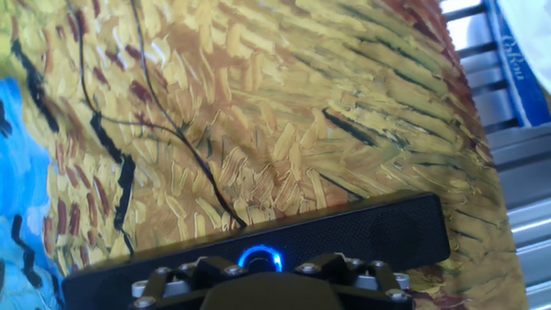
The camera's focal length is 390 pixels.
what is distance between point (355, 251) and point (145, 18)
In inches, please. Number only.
11.6
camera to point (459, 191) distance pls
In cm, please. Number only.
38.3
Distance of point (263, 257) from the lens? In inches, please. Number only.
12.5
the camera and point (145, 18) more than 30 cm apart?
Yes.
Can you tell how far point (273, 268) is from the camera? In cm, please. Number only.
31.5
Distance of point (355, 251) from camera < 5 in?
No.
